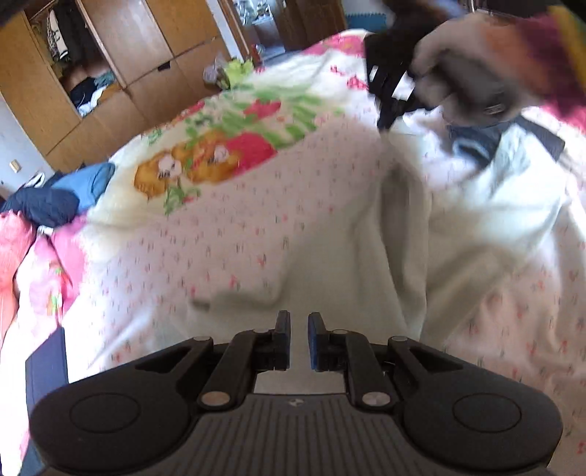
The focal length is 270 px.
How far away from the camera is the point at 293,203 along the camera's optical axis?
38.4 cm

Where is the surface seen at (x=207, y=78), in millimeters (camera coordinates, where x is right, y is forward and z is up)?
(-620, 1568, 1234)

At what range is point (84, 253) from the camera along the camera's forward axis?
471mm

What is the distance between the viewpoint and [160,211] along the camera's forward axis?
0.524m

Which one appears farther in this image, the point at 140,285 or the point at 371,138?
the point at 371,138

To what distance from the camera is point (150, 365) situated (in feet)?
0.235

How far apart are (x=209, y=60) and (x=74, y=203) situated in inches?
65.18

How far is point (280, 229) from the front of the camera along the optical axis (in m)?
0.342

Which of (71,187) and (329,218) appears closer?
(329,218)

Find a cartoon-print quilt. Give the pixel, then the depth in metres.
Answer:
(220, 154), 0.552 metres

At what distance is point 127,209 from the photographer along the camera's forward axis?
573 mm

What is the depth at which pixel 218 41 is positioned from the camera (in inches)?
61.13

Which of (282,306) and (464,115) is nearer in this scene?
(464,115)

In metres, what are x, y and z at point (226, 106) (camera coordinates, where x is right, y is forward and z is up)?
(-0.226, 0.792, 0.490)

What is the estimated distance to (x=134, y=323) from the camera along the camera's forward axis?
0.331 metres

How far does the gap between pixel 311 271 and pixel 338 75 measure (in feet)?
2.160

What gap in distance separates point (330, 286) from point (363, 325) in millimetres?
53

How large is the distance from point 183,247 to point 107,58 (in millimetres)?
1851
